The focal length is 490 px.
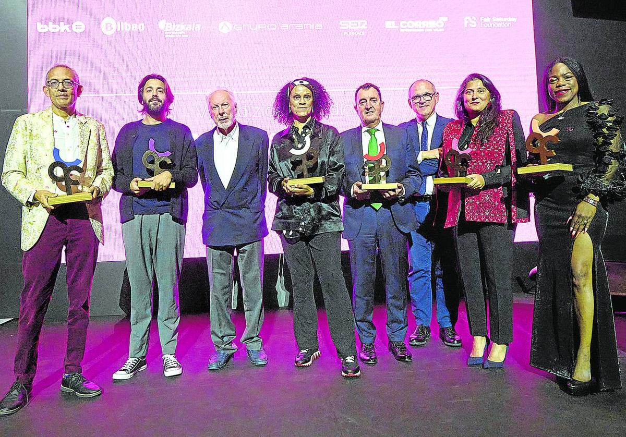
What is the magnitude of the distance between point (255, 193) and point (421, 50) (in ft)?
9.02

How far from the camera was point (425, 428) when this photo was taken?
2154 mm

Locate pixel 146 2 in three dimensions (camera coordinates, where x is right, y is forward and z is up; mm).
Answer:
(-1621, 4773, 2104)

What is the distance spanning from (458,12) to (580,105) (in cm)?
283

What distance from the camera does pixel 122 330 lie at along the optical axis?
435 cm

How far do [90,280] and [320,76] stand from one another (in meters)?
3.05

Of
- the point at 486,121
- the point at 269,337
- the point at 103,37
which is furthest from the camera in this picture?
the point at 103,37

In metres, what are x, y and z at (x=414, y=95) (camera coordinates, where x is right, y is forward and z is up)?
(0.78, 3.78, 0.95)

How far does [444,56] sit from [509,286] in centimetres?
294

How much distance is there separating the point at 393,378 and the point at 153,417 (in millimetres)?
1315

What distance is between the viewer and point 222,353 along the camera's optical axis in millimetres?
3178

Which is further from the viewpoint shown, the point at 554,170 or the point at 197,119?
the point at 197,119

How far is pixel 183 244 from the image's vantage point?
324cm

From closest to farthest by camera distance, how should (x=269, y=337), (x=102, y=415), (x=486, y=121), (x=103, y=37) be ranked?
(x=102, y=415) < (x=486, y=121) < (x=269, y=337) < (x=103, y=37)

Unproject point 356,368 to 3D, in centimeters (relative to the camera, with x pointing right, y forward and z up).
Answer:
(25, 286, -88)

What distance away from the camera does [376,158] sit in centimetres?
310

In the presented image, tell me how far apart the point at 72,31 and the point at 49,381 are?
3.40 m

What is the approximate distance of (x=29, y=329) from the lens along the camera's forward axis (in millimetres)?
2605

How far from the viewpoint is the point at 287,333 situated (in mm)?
4090

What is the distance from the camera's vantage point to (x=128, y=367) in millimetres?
3010

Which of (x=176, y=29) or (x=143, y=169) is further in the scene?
(x=176, y=29)

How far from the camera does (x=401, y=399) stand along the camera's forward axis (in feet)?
8.20

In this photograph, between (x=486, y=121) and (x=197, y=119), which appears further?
(x=197, y=119)
